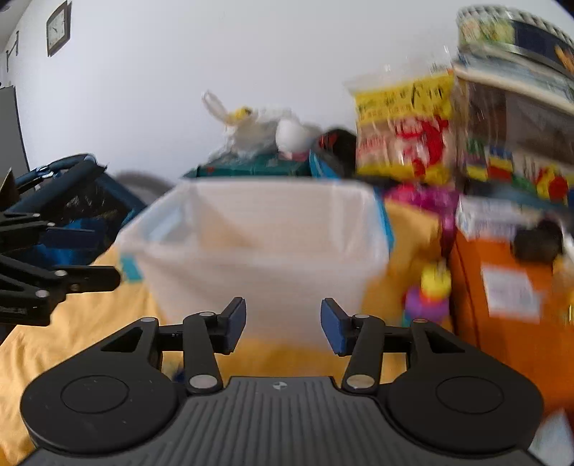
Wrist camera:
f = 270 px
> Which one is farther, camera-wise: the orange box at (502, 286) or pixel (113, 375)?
The orange box at (502, 286), it's more distant.
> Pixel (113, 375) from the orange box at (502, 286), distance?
I'd say 32.1 cm.
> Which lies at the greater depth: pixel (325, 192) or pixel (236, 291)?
Pixel (325, 192) is further.
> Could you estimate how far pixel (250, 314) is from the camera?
Approximately 26.6 cm.
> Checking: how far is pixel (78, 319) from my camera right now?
30.6 cm, roughly.
